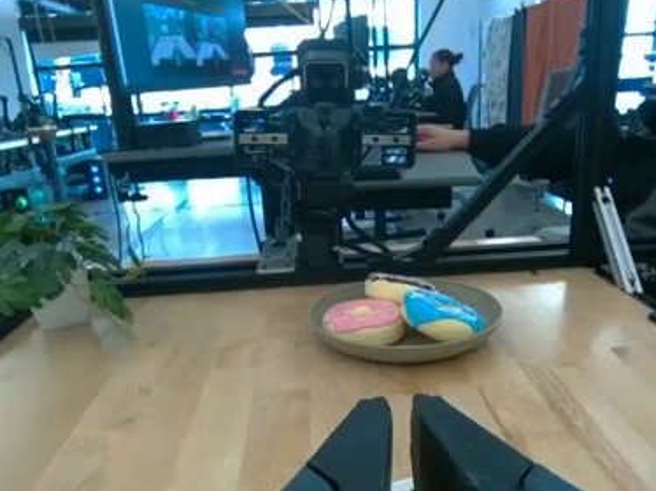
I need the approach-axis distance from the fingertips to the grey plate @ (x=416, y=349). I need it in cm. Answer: 37.7
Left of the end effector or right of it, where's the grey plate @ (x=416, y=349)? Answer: right
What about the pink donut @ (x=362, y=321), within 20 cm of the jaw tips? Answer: no
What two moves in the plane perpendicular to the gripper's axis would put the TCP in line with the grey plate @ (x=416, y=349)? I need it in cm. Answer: right 5.7 / down 15.4
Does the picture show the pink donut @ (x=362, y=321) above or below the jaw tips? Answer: above
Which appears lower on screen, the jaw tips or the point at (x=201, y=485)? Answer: the point at (x=201, y=485)
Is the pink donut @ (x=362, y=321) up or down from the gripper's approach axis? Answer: down
